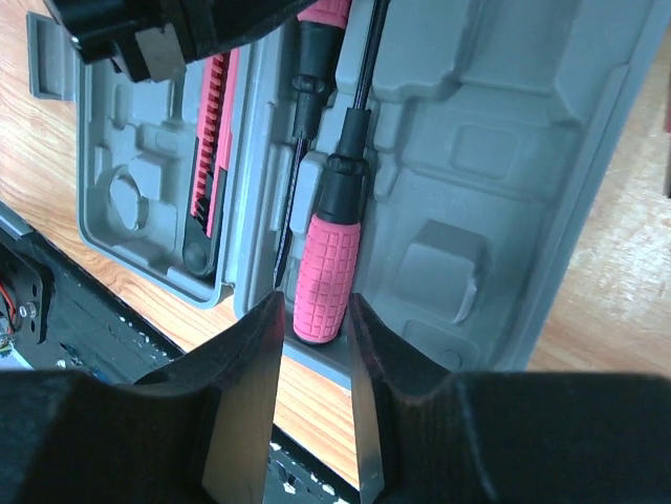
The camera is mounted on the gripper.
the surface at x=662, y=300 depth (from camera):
13cm
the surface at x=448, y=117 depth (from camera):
14cm
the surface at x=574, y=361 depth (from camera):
14cm
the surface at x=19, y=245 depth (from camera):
33cm
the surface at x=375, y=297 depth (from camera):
17cm
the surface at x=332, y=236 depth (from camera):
16cm
